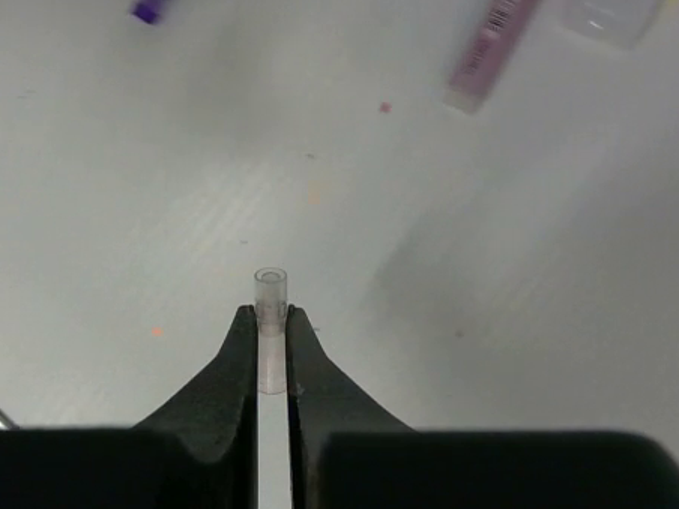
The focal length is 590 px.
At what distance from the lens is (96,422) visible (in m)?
0.24

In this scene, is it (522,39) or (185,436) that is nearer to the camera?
(185,436)

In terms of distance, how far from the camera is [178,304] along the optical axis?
227 mm

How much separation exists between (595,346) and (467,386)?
4.4cm

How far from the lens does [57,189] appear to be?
230 millimetres

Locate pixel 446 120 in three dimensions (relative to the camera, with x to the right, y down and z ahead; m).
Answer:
(0.035, -0.045, 0.200)

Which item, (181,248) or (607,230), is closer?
(607,230)

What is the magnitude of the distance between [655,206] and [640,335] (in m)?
0.04

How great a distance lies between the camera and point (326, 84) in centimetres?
20.5

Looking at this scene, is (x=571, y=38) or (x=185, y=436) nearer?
(x=185, y=436)

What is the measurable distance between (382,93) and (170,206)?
9.0 centimetres

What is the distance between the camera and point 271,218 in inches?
8.48

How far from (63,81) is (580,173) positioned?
0.634 ft

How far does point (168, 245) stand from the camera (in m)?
0.23

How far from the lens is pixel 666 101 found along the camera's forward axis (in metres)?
0.19

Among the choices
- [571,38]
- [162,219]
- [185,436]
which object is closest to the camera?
[185,436]

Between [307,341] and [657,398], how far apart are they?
139 millimetres

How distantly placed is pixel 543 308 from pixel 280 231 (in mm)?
94

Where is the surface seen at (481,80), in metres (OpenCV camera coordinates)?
(0.044, -0.055, 0.189)

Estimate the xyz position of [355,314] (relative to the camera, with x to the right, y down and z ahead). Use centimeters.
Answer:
(0.5, 2.2, 21.5)

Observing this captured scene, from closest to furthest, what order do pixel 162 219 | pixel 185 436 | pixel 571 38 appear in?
pixel 185 436 → pixel 571 38 → pixel 162 219

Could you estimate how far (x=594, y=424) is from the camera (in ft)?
0.68

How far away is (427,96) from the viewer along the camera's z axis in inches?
7.85
